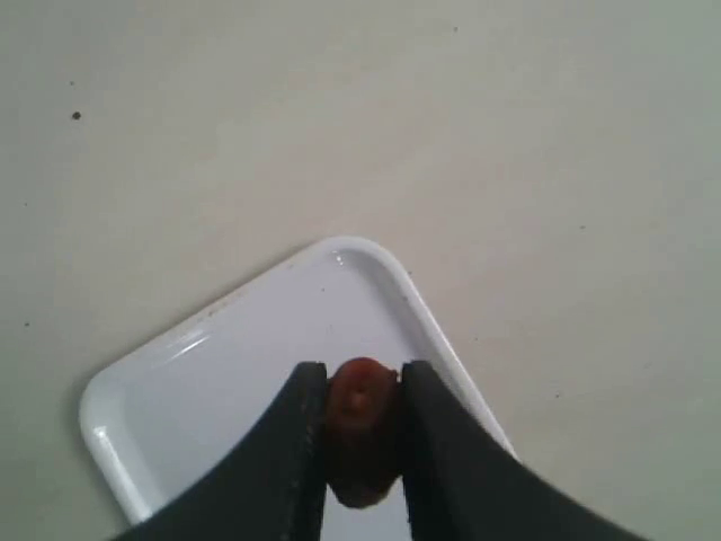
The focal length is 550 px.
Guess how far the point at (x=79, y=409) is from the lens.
approximately 11.7 in

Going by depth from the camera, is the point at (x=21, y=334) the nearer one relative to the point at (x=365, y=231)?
no

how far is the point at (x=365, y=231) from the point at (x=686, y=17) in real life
approximately 6.4 in

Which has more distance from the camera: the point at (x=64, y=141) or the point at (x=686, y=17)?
the point at (x=64, y=141)

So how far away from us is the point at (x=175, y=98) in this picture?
approximately 11.1 in

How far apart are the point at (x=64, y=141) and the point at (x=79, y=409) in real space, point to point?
approximately 5.6 in

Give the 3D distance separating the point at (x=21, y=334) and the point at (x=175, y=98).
approximately 6.2 in

